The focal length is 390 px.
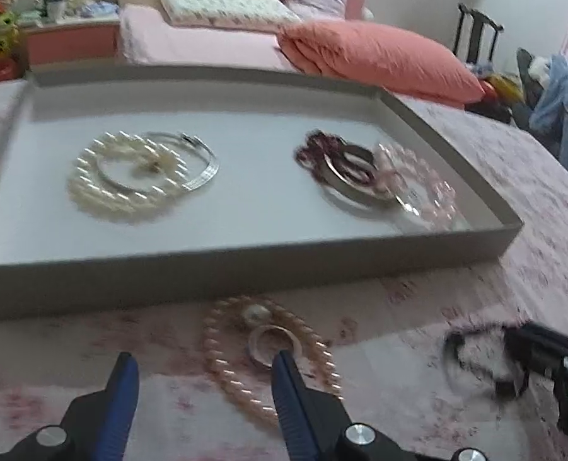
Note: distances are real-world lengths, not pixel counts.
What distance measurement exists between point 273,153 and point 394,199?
91mm

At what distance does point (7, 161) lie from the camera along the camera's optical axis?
178mm

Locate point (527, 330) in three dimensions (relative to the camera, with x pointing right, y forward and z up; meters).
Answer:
(0.147, 0.191, -0.053)

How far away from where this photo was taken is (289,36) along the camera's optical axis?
1457 mm

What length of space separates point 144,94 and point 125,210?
137mm

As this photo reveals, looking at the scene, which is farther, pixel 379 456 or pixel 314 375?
pixel 314 375

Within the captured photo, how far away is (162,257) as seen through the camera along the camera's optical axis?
136 millimetres

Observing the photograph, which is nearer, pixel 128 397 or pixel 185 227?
pixel 128 397

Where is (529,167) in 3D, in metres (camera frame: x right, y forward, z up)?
(0.357, 0.469, 0.097)

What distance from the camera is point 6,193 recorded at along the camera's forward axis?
6.61 inches

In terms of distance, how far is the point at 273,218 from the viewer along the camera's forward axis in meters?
0.221

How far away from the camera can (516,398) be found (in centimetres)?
17.3

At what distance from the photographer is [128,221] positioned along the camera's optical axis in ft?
0.621

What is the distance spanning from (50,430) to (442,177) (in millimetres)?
324

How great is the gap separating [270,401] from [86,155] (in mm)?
174

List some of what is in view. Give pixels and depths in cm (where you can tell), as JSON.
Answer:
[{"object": "pearl necklace", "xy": [246, 362]}, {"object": "tray", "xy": [208, 280], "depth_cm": 15.6}]

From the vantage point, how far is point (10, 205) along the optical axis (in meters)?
0.170

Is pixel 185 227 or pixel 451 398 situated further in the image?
pixel 185 227
